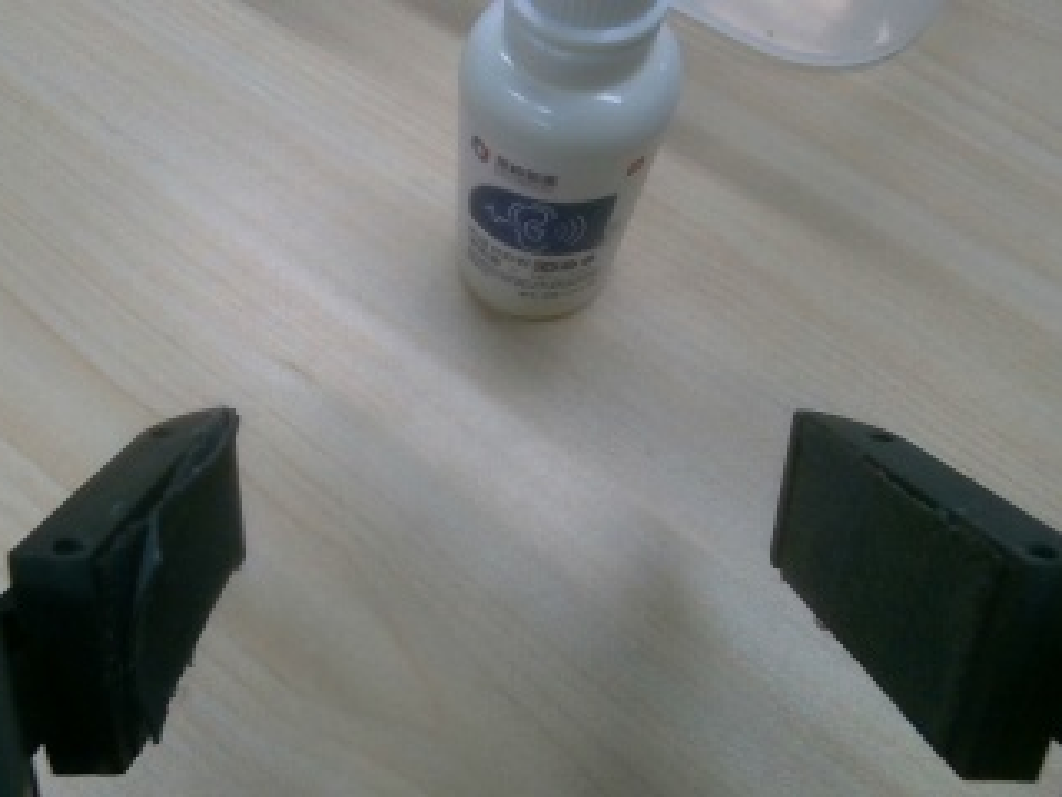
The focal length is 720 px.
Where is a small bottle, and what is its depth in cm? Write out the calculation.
Position in the image: (565, 157)
Edges: (459, 159), (652, 159)
Size in pixels = 652 − 459 = 193 px
True size ≈ 2.7 cm
Distance = focal length × true size ÷ size in pixels = 720 × 2.7 ÷ 193 = 10.1 cm
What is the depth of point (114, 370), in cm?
13.8
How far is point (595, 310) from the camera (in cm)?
14.1
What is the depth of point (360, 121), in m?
0.16
